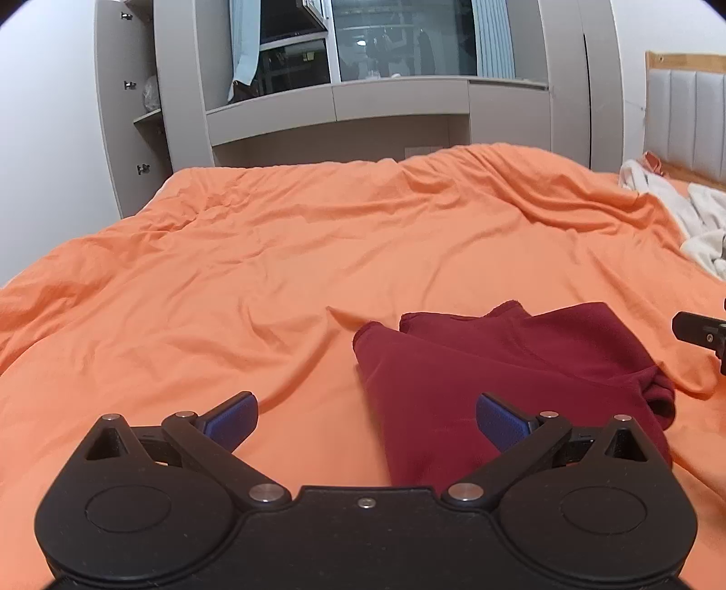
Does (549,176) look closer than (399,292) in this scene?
No

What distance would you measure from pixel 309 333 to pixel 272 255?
0.316 meters

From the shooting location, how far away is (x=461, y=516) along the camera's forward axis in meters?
0.052

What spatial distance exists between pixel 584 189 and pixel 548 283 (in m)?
0.424

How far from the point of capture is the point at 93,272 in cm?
57.6

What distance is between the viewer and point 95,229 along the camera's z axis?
132.0 centimetres

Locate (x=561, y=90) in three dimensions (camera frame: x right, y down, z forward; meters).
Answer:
(1.052, -1.204, 1.322)

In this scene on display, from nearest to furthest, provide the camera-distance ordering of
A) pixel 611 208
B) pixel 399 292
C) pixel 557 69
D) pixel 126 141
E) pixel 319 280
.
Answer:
pixel 399 292 → pixel 319 280 → pixel 611 208 → pixel 557 69 → pixel 126 141

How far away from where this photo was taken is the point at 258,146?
5.668ft

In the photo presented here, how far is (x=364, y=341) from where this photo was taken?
1.085ft

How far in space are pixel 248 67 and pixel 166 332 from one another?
1876 millimetres

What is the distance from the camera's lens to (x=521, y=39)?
1401 millimetres

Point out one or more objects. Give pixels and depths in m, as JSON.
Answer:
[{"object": "dark red garment", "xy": [499, 372], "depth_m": 0.255}, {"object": "orange bedcover", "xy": [272, 254], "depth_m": 0.654}]

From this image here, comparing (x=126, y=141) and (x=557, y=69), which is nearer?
(x=557, y=69)

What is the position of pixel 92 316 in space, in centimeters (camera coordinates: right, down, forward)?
(-51.0, 0.6, 47.6)

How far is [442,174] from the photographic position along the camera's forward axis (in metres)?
0.790

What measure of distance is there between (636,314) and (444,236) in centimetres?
37.4

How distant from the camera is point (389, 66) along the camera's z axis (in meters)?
2.020
